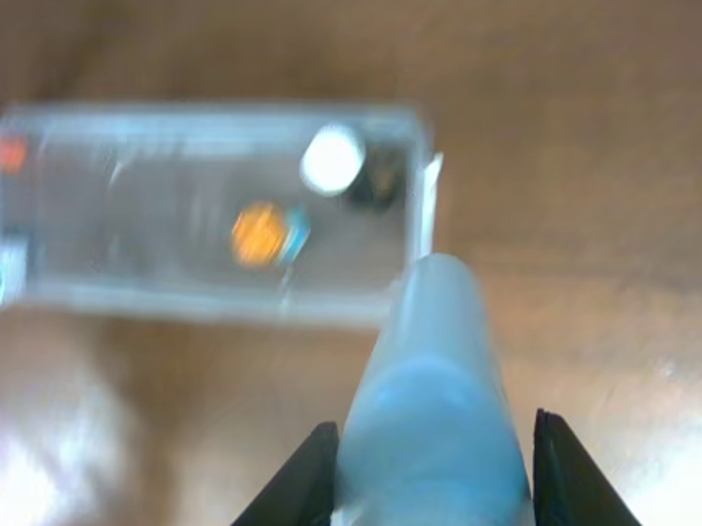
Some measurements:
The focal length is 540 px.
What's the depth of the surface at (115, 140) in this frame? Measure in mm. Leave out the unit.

503

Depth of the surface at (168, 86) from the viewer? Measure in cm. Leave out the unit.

48.5

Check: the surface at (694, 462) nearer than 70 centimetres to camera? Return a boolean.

True

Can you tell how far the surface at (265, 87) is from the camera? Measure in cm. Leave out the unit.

45.8

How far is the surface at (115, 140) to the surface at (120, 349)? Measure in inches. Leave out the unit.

7.5

